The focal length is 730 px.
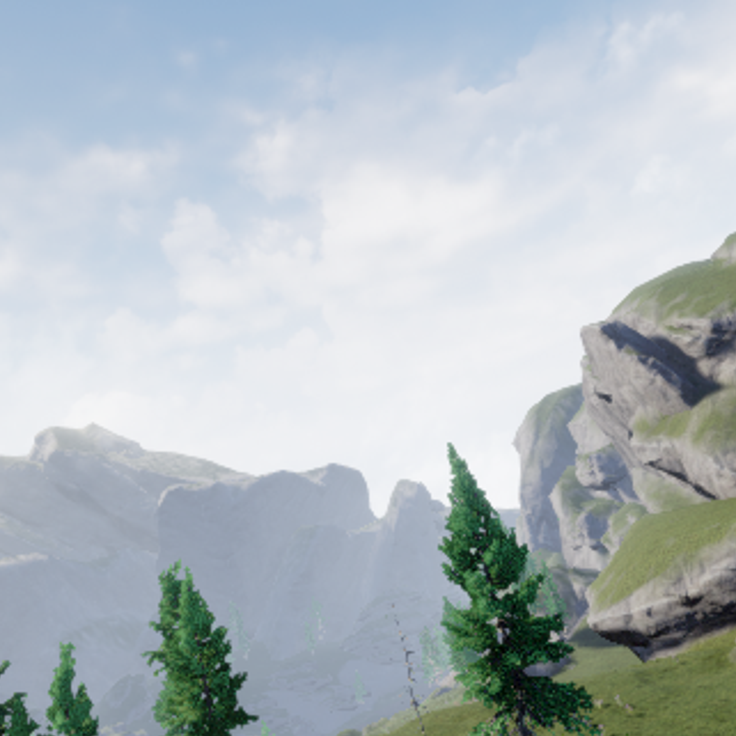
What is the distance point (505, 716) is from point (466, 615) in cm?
386

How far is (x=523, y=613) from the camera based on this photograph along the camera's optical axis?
3060cm

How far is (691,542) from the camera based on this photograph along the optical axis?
59347 millimetres

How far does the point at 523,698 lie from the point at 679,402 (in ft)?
178

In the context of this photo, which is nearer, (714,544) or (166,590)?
(166,590)

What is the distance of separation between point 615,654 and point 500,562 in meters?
58.9

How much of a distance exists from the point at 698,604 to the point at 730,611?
2017 millimetres

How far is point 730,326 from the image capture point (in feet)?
247

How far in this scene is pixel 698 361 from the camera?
7855 centimetres

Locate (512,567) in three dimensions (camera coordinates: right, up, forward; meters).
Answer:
(5.46, -7.66, 30.70)

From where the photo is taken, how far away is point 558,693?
2945cm

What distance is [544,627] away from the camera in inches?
1184

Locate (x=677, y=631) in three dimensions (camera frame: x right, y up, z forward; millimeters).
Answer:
(21865, -18577, 57919)

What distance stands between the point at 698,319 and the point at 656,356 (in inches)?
248

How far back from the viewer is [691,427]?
75.0 metres

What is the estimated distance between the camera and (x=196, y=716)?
3791 centimetres

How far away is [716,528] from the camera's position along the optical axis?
193 ft

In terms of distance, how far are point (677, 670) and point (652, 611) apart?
884cm

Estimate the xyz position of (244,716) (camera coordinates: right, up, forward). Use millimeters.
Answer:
(-6817, -18071, 40210)
